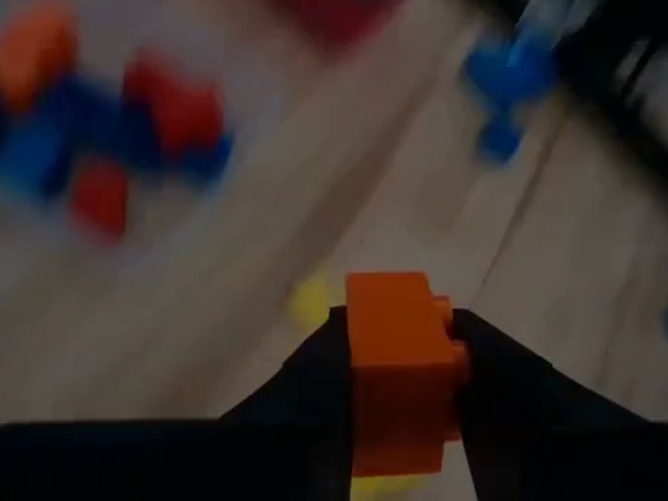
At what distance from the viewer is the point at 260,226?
29.7cm

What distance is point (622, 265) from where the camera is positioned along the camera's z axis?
0.426m

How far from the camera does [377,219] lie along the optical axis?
1.095 feet

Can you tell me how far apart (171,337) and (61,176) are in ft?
0.337

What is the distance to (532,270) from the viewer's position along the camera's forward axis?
1.236ft

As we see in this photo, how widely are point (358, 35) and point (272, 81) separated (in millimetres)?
77

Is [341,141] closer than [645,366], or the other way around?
[341,141]

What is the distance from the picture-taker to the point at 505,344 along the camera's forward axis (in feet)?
0.271

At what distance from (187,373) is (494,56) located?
365mm

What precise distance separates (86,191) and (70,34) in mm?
97

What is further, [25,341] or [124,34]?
[124,34]

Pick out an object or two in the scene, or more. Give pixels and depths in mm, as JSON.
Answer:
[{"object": "orange block", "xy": [397, 363], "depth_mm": 81}]

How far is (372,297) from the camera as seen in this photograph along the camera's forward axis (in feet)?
0.335

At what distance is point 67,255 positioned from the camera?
0.823ft

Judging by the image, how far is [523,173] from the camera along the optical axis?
41.0cm

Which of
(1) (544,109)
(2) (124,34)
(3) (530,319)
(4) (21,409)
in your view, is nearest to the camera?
(4) (21,409)

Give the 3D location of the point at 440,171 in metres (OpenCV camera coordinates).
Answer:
(0.089, -0.065, 0.371)

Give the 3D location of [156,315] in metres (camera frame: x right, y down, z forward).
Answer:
(-0.098, 0.036, 0.258)
